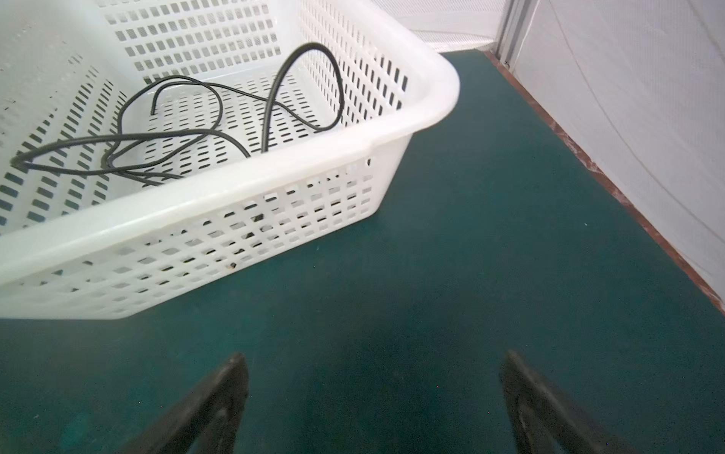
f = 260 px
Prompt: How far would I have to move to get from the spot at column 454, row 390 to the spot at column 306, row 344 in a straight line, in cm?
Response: roughly 8.7 cm

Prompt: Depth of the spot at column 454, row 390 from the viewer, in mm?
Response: Depth: 140 mm.

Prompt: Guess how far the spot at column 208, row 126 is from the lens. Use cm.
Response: 27.8 cm or so.

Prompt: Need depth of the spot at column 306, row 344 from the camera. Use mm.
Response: That's 159 mm.

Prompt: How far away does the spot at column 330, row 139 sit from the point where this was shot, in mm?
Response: The camera is 99 mm from the spot at column 330, row 139.

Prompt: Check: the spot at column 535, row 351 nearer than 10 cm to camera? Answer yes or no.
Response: no

